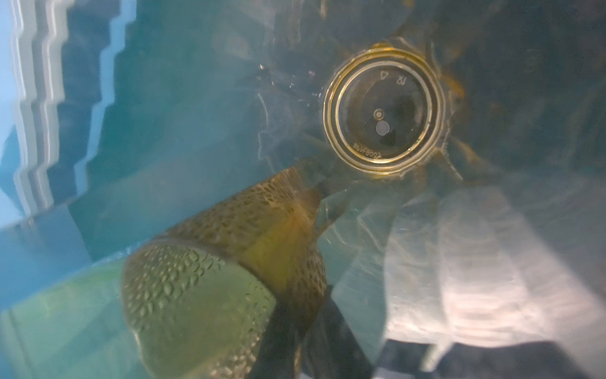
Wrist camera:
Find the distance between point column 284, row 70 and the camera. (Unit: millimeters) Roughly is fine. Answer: Around 158 mm.
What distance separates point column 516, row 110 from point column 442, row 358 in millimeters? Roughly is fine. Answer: Around 130 mm.
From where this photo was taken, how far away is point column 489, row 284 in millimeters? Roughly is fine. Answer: Around 119 mm.
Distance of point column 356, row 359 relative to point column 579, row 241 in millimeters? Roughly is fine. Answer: Around 107 mm.
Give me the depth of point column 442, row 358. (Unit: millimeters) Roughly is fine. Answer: Around 141 mm.
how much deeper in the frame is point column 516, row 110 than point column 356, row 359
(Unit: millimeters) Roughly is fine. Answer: Around 33 mm.
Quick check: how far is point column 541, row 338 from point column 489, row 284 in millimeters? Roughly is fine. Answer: Around 27 mm.
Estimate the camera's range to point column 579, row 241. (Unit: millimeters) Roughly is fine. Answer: Around 97 mm.
